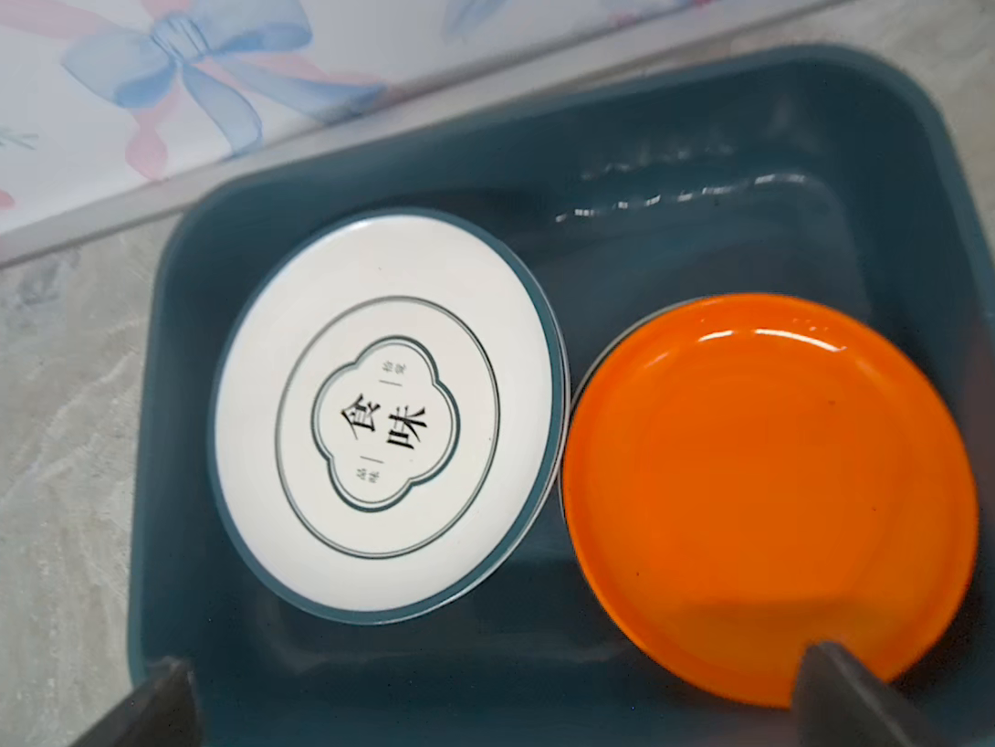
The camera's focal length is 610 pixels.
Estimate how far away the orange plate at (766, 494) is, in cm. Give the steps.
Physical span ≈ 15.4 cm
Edges: (575, 550), (963, 443)
Span in the image = √((963 - 575)² + (550 - 443)²) = 402 px
Distance from the camera = focal length · physical span / span in the image = 610 · 15.4 / 402 = 23.4 cm
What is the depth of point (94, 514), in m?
0.373
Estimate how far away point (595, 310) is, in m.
0.317
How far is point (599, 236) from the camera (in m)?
0.324
